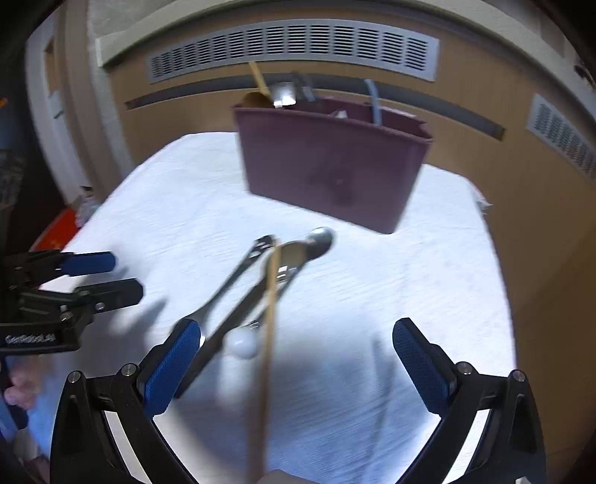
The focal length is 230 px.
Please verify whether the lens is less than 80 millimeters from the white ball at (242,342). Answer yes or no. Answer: No.
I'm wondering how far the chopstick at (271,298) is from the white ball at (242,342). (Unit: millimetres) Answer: Approx. 45 millimeters.
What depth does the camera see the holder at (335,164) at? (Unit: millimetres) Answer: Approx. 184 millimeters.
